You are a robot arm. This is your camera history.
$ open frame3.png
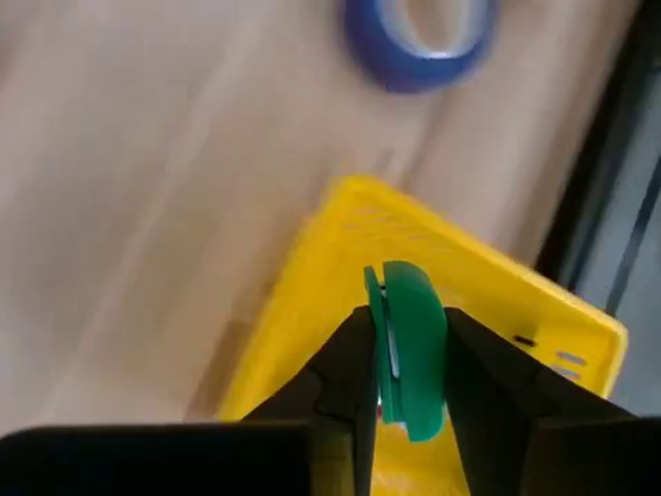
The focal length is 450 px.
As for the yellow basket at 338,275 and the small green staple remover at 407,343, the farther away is the yellow basket.
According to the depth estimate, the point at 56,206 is 0.15 m from the camera.
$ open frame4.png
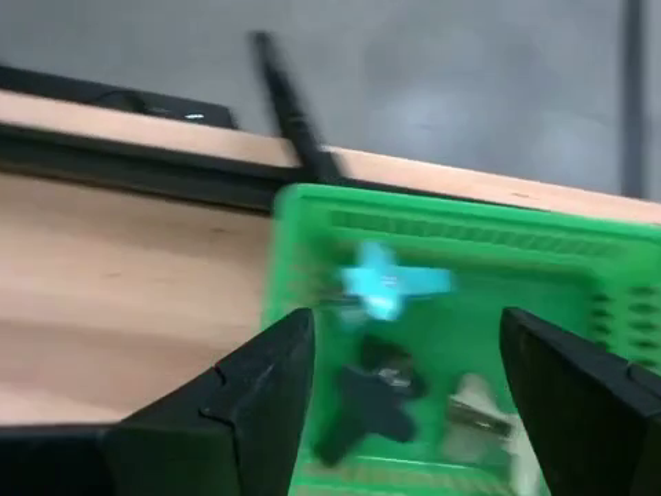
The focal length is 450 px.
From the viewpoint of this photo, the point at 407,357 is 0.20 m away.
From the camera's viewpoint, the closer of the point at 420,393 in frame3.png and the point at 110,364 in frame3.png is the point at 420,393 in frame3.png.
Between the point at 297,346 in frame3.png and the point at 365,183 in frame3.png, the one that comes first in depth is the point at 365,183 in frame3.png.
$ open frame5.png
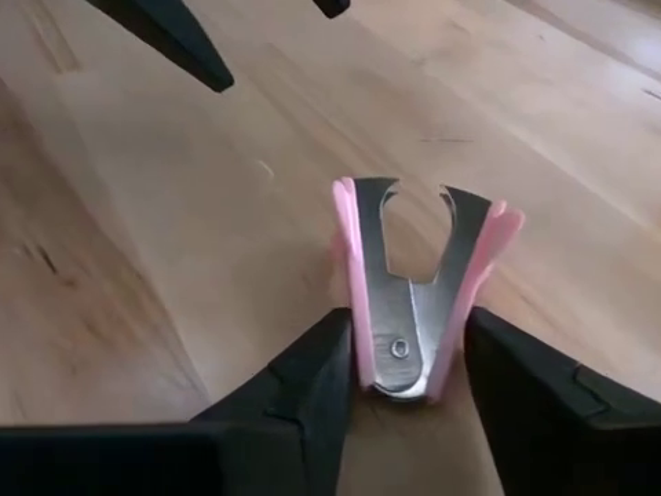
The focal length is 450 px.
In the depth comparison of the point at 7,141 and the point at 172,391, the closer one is the point at 172,391.
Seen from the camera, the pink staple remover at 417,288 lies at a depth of 0.10 m.
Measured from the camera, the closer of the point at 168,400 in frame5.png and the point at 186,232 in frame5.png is the point at 168,400 in frame5.png.
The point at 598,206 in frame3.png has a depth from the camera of 0.23 m.
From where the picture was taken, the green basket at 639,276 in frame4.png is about 0.17 m away.
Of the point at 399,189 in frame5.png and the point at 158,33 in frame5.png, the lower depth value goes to the point at 158,33 in frame5.png.
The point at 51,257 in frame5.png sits 0.13 m from the camera.
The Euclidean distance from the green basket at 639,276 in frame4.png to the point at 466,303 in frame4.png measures 0.07 m.
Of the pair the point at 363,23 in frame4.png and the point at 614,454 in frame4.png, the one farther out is the point at 363,23 in frame4.png.
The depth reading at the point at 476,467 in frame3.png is 0.08 m.
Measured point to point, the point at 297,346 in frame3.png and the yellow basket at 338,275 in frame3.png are 0.03 m apart.
